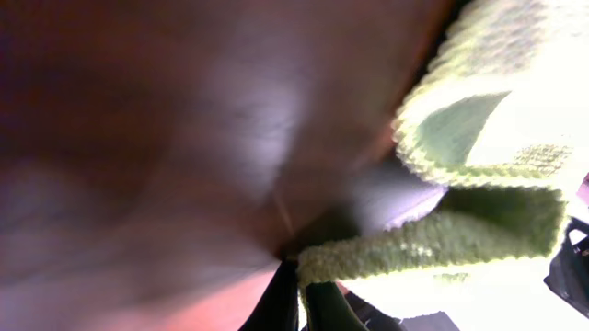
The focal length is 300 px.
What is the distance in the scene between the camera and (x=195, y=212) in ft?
0.20

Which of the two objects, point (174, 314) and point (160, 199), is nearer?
point (160, 199)

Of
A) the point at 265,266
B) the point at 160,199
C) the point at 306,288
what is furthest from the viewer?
the point at 265,266

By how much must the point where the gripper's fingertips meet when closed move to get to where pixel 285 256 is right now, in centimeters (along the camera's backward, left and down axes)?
(-0.2, 0.2, -0.5)

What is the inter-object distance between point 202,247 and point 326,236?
45mm

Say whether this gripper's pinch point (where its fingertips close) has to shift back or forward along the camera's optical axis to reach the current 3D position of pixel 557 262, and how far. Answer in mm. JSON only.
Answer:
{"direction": "forward", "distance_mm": 159}

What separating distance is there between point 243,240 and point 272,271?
0.03m

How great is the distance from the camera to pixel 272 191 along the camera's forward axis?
0.231ft

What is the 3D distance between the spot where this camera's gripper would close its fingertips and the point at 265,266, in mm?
9

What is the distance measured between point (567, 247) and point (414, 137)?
0.27 m

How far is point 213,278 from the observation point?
87 mm

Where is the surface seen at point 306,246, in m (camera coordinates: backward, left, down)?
(-0.099, -0.003, 0.027)

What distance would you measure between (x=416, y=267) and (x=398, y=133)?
0.04 m

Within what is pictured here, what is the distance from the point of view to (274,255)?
3.67 inches

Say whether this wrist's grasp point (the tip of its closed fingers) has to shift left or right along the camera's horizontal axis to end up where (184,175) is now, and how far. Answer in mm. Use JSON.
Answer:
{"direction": "left", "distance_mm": 19}

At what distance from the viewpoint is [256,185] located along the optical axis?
0.216 ft

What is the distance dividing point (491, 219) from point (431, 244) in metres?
0.02

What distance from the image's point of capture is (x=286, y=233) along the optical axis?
0.285 ft

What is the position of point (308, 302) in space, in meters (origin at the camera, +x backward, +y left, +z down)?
(-0.070, -0.003, 0.032)

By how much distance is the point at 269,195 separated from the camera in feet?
0.23

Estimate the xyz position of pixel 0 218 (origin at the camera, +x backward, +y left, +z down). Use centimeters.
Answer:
(-4.3, 4.3, 0.7)

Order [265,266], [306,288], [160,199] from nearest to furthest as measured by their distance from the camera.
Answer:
[160,199] < [306,288] < [265,266]

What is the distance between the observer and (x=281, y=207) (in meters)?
0.08

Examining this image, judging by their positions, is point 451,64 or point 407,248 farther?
point 407,248

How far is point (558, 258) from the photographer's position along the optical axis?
25.2cm

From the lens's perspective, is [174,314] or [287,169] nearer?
[287,169]

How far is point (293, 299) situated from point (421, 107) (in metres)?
0.06
